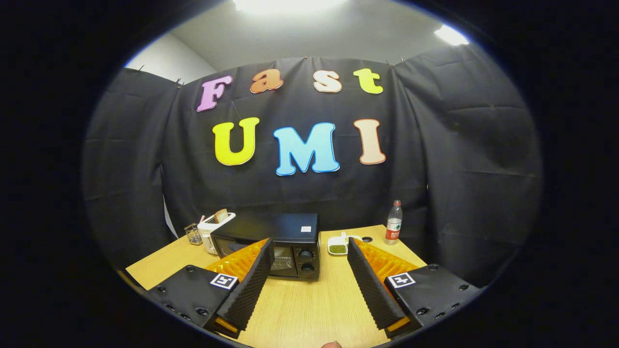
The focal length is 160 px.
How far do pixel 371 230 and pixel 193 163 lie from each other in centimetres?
116.0

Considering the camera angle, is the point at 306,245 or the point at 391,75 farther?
the point at 391,75

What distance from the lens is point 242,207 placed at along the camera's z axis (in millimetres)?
846

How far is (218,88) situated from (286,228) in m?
1.194

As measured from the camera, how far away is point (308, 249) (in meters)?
0.353

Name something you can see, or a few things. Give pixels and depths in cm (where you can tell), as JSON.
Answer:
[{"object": "wooden table", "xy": [309, 304]}, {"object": "red label", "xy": [394, 223], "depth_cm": 52.4}, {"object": "black toaster oven", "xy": [282, 259], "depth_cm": 35.6}, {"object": "small glass", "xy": [193, 234]}]

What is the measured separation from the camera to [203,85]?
787 millimetres

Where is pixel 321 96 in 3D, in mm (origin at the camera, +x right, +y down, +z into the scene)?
(49, -569, 844)

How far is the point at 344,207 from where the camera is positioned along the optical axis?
34.26 inches

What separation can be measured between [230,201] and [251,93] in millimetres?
807

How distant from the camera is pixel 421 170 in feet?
2.421

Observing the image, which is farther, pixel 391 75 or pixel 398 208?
pixel 391 75

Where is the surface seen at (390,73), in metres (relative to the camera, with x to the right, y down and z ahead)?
(0.564, -0.875, 0.790)

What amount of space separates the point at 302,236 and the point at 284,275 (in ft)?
0.545

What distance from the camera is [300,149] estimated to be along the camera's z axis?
84.5 centimetres

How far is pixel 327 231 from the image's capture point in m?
0.700

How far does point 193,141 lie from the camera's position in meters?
0.803

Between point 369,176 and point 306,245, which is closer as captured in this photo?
point 306,245
